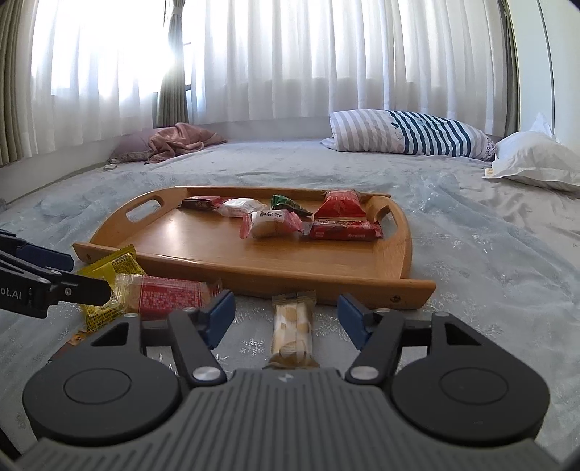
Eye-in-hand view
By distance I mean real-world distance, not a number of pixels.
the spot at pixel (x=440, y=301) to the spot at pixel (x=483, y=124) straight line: 1.79 m.
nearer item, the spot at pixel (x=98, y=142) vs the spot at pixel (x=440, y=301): The spot at pixel (x=440, y=301).
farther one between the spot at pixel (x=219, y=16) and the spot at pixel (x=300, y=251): The spot at pixel (x=219, y=16).
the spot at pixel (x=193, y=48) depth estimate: 1.49 m.
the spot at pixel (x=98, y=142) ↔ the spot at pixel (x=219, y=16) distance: 1.16 m.
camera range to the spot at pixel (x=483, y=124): 1.33 m.
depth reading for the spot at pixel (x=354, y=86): 1.46 m.
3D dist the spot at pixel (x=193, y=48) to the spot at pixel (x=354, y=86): 1.13 m.
